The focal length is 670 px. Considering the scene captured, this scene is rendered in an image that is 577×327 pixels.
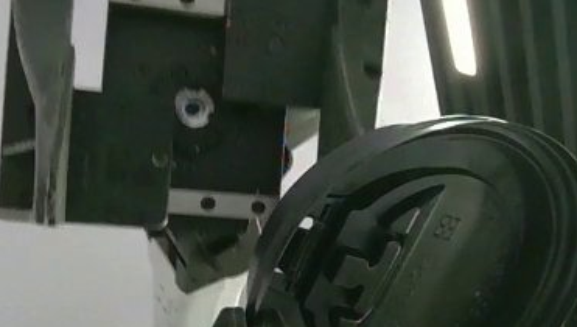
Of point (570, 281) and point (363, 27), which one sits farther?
point (363, 27)

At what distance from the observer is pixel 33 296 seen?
800mm

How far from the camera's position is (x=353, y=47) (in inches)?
9.95

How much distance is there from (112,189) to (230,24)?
7.8 cm

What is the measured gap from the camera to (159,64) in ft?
0.869

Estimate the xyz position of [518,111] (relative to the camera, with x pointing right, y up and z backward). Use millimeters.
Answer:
(971, 214, -2901)

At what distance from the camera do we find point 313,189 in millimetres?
135

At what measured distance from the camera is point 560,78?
8.722 ft

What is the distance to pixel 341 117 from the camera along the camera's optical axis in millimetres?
229

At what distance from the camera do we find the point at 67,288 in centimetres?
81.9

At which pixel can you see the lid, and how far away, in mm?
(433, 259), 165 mm

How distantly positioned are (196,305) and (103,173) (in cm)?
21.4

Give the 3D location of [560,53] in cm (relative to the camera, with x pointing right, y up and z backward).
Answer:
(102.5, 40.8, -261.1)

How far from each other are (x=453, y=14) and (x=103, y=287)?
8.193 ft

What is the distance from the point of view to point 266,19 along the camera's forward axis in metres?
0.267

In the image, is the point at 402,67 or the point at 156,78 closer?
the point at 156,78

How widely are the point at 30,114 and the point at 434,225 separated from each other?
14.5 centimetres

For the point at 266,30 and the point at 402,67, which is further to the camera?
the point at 402,67
